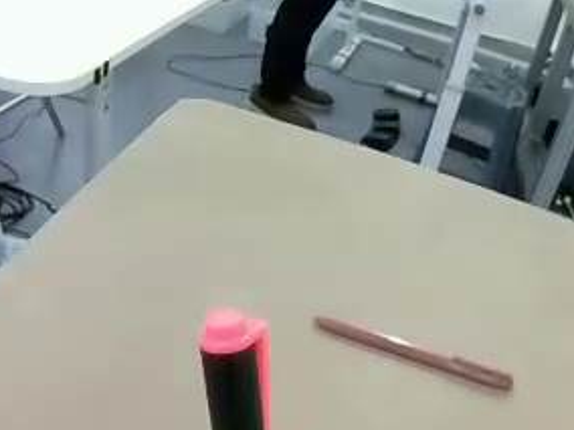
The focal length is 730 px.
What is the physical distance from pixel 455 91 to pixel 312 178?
1687 mm

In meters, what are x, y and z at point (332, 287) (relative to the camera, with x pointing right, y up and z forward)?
(0.033, -0.052, 0.528)

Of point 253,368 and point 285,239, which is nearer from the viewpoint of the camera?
point 253,368

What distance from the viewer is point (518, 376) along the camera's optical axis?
0.49 meters

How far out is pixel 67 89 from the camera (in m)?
0.73

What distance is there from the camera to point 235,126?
0.70 meters

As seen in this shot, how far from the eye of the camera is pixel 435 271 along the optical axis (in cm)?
57.2

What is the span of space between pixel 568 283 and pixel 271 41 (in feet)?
7.61

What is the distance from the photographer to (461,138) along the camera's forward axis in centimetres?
280.7

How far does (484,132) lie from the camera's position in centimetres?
287.2

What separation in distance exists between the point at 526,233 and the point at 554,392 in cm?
20.3

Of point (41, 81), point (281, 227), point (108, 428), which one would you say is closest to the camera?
point (108, 428)

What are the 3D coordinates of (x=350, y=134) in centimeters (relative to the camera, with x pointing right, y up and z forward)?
(25.3, 32.2, 290.1)

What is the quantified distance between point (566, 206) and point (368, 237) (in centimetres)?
194.0

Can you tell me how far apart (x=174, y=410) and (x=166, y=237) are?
0.17 meters

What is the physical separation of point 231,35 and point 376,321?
3204 millimetres

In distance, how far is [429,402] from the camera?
0.45m

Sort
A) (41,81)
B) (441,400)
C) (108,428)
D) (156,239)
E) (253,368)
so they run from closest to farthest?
1. (253,368)
2. (108,428)
3. (441,400)
4. (156,239)
5. (41,81)

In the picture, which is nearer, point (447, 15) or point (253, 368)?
point (253, 368)

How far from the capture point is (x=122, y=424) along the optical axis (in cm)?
39.0

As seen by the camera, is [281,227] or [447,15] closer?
[281,227]

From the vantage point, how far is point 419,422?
43.5cm

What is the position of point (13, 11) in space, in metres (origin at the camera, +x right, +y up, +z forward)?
(-0.346, 0.270, 0.879)
